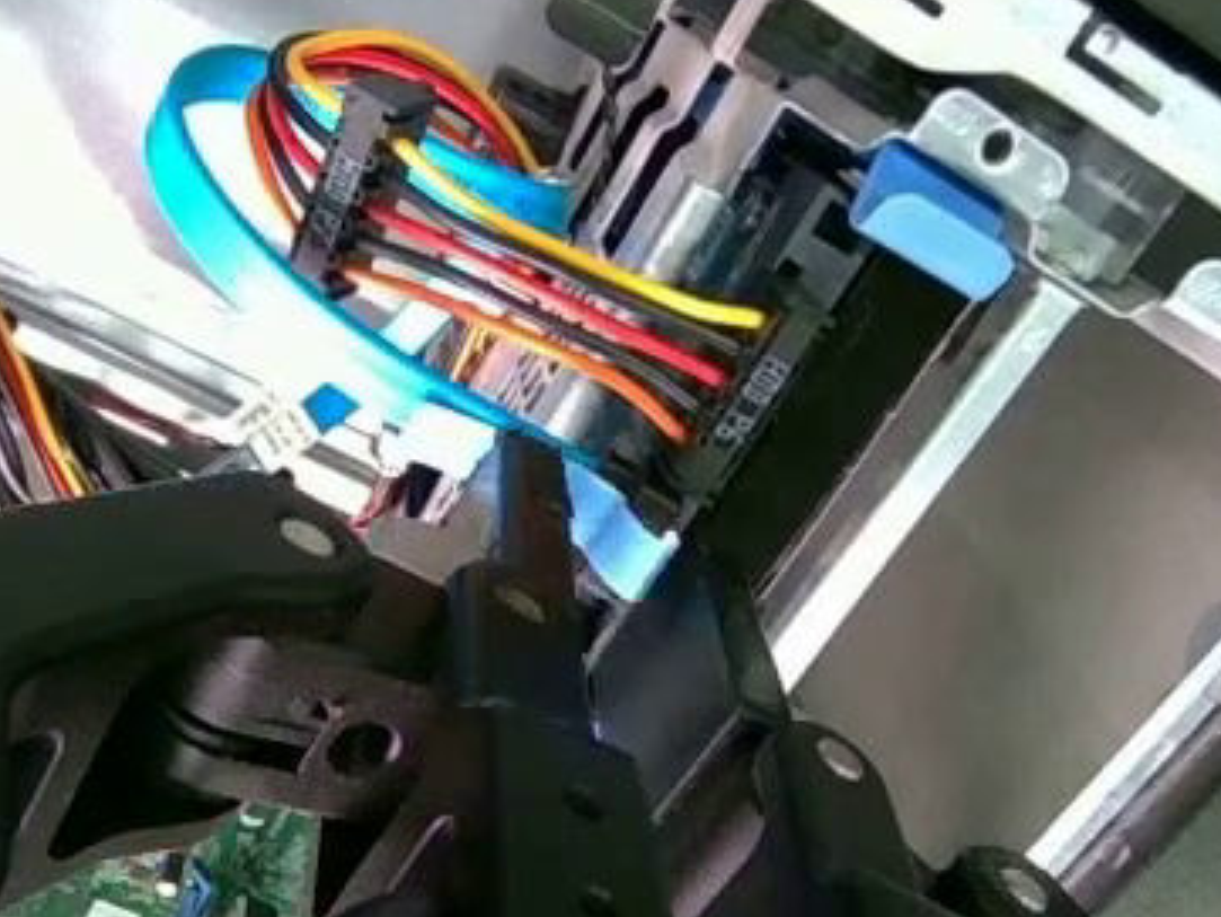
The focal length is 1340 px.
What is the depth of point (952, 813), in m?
0.23
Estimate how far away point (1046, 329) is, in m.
0.15
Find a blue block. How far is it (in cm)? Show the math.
Location: (918, 211)
Edges: (868, 180), (1013, 268)
Size in pixels = √((1013 - 868)² + (268 - 180)²) = 170 px
Actual size ≈ 1.8 cm
Depth = focal length × actual size / size in pixels = 1340 × 1.8 / 170 = 14.2 cm
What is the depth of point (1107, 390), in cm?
22.8
